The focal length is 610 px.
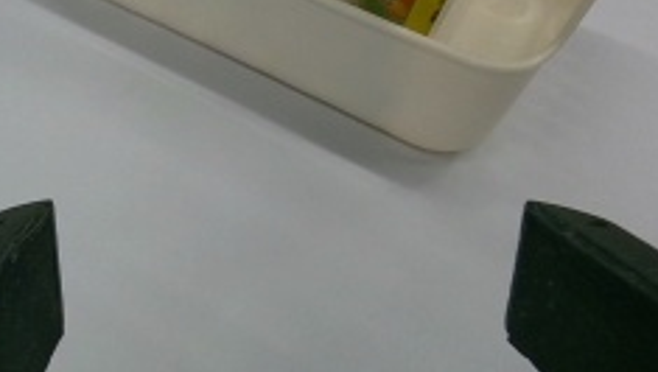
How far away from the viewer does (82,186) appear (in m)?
0.189

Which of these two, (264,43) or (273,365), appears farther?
(264,43)

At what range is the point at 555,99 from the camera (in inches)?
10.53

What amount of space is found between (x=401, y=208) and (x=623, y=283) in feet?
0.434

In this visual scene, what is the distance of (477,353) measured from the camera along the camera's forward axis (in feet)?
0.601

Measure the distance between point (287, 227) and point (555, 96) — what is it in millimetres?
137

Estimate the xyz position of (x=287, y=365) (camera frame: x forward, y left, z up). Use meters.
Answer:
(0.167, 0.012, -0.049)

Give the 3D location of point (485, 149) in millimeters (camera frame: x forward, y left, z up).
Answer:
(239, -57, 14)

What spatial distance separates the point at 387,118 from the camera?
21.8 centimetres

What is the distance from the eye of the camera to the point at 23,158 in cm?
19.0

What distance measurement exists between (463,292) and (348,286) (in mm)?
36

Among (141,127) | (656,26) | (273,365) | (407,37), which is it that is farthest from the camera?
(656,26)

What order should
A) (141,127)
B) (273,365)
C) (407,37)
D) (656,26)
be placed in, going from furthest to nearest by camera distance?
1. (656,26)
2. (141,127)
3. (407,37)
4. (273,365)

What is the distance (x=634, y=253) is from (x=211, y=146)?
0.151 m

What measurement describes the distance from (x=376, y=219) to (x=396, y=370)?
52 mm

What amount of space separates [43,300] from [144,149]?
0.414 ft

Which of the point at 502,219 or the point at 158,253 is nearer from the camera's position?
the point at 158,253

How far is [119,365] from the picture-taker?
6.12 inches

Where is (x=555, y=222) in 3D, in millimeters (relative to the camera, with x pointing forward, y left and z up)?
(93, -32, -5)

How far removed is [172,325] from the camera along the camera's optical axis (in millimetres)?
166

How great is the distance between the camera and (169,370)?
0.158 meters

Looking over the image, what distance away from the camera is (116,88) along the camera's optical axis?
8.64 inches

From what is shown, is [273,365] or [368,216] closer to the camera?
[273,365]
